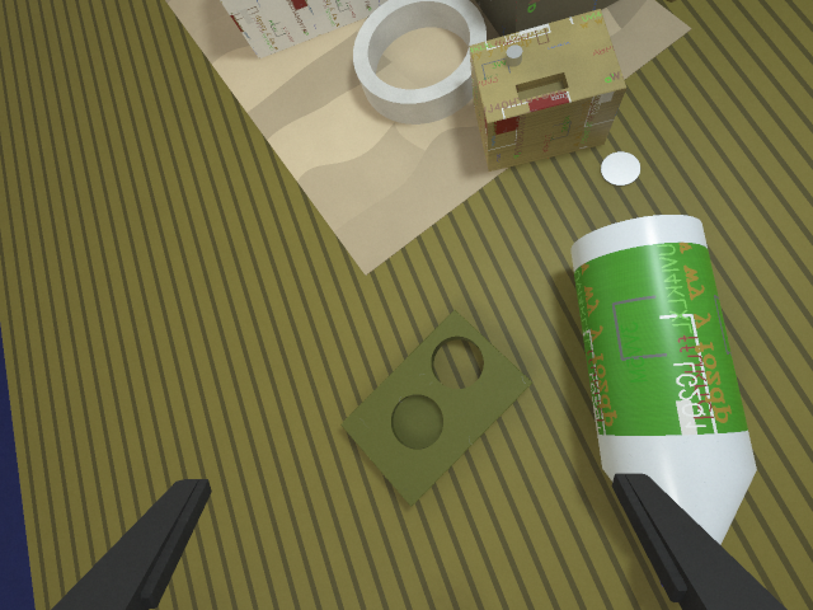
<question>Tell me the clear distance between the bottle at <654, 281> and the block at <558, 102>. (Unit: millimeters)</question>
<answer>79 millimetres.</answer>
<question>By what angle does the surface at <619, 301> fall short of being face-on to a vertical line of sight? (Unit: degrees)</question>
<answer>37 degrees.</answer>
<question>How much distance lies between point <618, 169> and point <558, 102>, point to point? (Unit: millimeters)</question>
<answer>73 millimetres.</answer>
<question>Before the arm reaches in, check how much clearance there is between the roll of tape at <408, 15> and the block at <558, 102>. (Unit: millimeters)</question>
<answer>4 millimetres.</answer>
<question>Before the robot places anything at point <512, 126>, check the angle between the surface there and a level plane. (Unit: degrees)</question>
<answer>90 degrees.</answer>
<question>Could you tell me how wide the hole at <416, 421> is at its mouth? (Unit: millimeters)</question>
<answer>33 millimetres.</answer>
